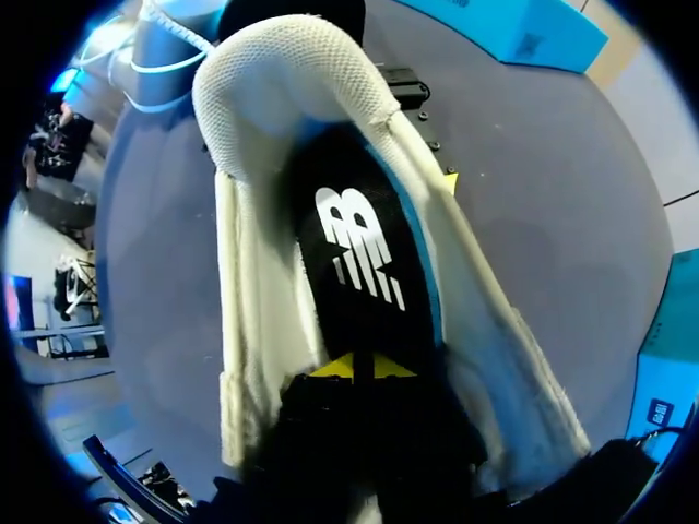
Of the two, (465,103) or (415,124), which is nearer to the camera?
(415,124)

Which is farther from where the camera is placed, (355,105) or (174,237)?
(174,237)

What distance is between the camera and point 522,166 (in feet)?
0.46

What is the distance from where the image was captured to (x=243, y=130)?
0.151 feet

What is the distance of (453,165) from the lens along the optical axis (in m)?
0.14

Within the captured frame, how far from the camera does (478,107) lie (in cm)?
14.8

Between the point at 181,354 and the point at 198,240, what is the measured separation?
0.327ft

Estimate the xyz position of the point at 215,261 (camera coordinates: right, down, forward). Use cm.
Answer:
(-11.2, -0.5, 14.6)

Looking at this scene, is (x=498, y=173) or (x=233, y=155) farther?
(x=498, y=173)

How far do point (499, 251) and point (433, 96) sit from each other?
0.463 feet

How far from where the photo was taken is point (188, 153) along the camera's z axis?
0.16 meters

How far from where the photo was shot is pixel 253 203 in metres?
0.06

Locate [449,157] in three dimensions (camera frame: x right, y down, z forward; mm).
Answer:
(61, -80, 144)

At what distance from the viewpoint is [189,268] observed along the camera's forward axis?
147 millimetres

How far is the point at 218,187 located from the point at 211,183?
14.1 centimetres

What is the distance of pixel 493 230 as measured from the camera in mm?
138

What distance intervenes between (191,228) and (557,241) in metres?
0.30
